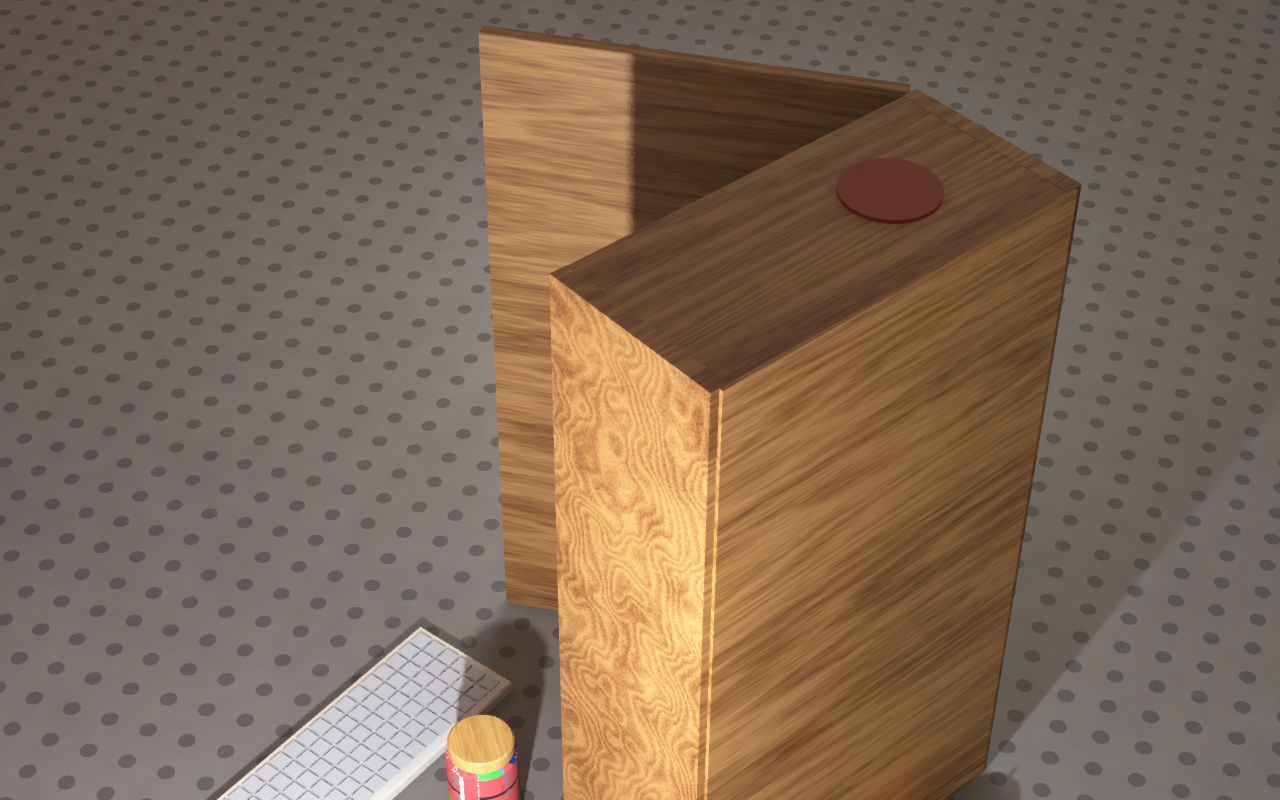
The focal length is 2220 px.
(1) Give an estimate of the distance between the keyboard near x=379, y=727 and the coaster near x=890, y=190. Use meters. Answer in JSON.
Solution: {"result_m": 0.85}
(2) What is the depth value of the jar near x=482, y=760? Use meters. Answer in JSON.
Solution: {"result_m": 2.10}
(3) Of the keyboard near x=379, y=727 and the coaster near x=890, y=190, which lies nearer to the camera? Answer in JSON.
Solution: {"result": "coaster"}
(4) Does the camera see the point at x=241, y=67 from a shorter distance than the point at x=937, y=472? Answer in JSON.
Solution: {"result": false}
